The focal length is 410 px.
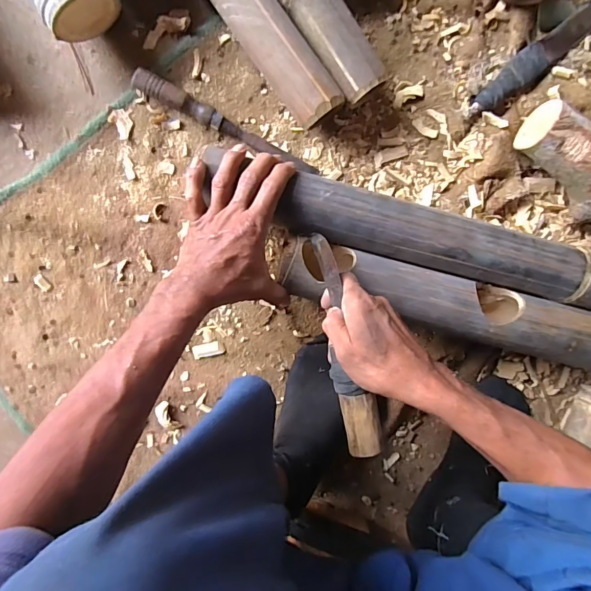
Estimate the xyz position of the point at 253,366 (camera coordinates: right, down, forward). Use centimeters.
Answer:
(-5.4, 9.3, 55.5)

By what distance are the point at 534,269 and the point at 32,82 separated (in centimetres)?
63.6

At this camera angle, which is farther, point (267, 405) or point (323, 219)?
point (323, 219)

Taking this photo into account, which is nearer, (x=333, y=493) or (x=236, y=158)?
(x=236, y=158)

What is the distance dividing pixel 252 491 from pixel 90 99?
1.551ft

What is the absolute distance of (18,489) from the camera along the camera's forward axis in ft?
0.962

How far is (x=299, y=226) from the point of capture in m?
0.468

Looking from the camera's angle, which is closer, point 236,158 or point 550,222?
point 236,158

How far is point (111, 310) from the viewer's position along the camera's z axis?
0.535 metres

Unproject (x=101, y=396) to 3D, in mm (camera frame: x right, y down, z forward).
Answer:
(-156, 81, 340)

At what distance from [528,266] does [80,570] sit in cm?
49.3

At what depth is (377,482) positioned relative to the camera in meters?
0.595

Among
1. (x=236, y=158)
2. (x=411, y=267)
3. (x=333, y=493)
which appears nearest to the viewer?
(x=236, y=158)

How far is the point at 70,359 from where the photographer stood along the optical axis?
0.542 meters

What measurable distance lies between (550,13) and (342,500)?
0.698 m

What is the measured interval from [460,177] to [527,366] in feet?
0.924

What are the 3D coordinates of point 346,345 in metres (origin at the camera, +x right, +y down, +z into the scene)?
(0.049, 0.046, 0.384)

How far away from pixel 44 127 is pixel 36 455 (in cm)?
38.6

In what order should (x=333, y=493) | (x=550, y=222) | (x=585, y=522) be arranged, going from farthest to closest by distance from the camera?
(x=333, y=493)
(x=550, y=222)
(x=585, y=522)

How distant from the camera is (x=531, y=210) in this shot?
52.8 cm

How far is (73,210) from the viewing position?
0.502 meters

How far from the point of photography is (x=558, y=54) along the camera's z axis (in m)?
0.489

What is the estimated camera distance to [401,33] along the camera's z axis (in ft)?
1.591
